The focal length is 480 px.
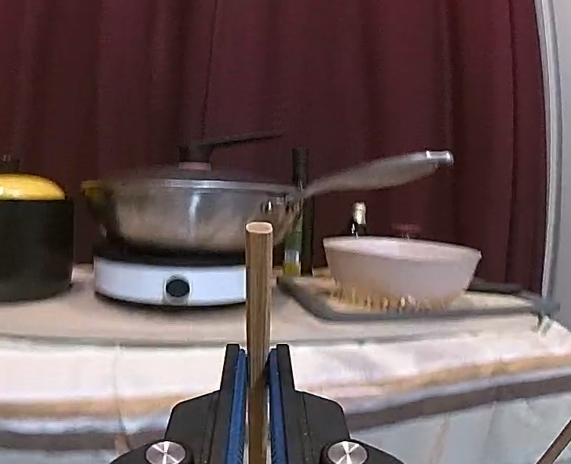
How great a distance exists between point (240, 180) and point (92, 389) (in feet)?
0.96

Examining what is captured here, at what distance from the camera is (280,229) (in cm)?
64.8

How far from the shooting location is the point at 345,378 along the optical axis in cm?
51.1

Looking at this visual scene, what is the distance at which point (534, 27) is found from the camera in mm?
964

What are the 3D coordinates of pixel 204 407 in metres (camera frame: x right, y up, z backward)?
(-0.016, -0.036, -0.093)

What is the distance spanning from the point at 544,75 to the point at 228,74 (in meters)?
0.81

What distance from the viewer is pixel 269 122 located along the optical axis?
0.99 m

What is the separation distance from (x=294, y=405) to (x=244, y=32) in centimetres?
97.3

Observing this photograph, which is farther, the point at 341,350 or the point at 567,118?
the point at 567,118

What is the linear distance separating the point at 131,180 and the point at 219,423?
0.51 m

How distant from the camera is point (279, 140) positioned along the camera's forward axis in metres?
0.99

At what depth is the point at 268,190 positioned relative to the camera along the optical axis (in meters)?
0.58

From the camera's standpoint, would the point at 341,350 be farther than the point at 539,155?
No

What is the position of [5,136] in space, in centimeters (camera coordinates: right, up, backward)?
(-57.7, 20.2, -86.8)

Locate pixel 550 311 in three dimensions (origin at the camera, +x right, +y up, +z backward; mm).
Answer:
(425, -123, -682)

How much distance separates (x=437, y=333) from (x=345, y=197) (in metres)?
0.48

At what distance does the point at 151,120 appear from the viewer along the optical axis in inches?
37.72

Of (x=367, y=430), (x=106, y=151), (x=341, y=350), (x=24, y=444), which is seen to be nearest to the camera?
(x=24, y=444)

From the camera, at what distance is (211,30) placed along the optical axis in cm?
93.1

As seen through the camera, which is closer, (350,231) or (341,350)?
(341,350)

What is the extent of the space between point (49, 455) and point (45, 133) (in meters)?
0.69

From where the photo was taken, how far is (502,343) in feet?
1.92

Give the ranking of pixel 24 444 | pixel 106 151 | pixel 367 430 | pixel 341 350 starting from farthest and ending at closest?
pixel 106 151, pixel 341 350, pixel 367 430, pixel 24 444
